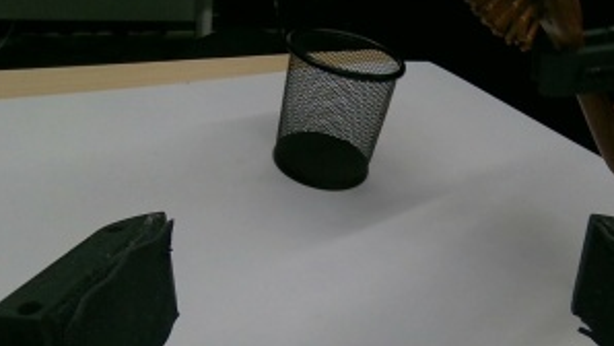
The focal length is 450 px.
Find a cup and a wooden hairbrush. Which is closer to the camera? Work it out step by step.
Cup: at (345, 73), depth ≈ 29.6 cm
Wooden hairbrush: at (518, 11), depth ≈ 21.1 cm
Comparison: 21.1 < 29.6
Answer: wooden hairbrush
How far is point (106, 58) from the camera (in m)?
1.779
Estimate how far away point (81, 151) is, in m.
0.326
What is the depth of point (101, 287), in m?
0.068
